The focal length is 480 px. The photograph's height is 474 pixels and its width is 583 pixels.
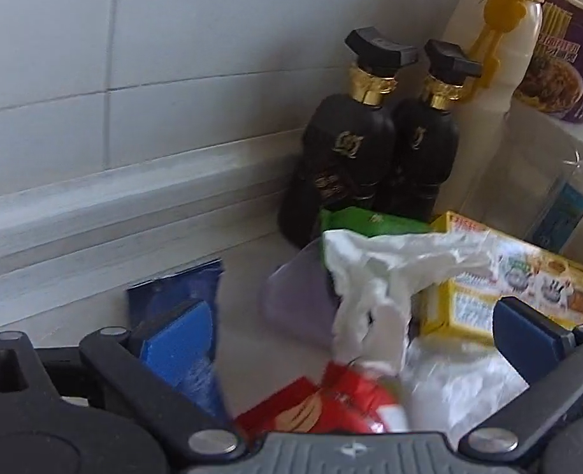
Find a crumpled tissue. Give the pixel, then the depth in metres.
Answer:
(381, 282), 0.209 metres

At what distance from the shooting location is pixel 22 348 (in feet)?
0.282

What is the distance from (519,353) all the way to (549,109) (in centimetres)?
32.5

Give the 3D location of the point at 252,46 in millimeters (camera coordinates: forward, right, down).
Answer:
(261, -25, -110)

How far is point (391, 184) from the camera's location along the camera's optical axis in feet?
1.044

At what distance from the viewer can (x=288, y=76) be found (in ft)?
0.963

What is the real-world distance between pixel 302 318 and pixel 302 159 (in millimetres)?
106

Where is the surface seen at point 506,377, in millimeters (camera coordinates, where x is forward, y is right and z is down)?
(200, 98, 69)

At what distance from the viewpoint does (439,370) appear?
0.203m

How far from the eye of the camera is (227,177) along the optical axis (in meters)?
0.298

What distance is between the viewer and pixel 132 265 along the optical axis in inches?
11.00

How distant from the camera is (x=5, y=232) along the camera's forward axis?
0.215 m

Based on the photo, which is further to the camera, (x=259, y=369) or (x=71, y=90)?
(x=259, y=369)

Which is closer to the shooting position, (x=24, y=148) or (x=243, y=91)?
(x=24, y=148)

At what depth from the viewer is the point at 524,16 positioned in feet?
0.837

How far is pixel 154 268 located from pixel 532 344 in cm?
22.8

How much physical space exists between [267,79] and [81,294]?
17.3cm

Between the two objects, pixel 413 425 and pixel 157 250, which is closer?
pixel 413 425
